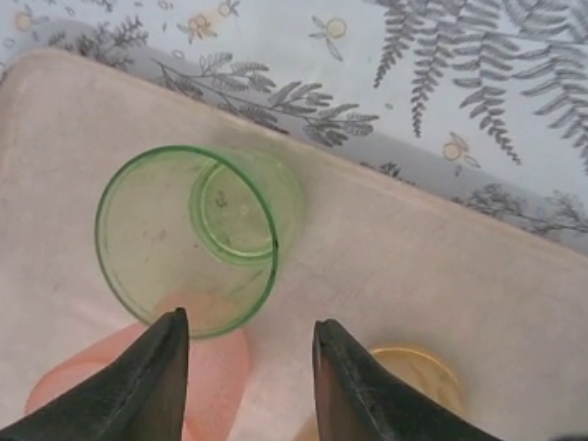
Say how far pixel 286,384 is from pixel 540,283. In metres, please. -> 0.130m.
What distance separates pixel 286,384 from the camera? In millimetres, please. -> 326mm.
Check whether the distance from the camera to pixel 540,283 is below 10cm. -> No.
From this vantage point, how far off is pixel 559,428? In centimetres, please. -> 29.6cm.
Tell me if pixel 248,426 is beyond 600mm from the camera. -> No.
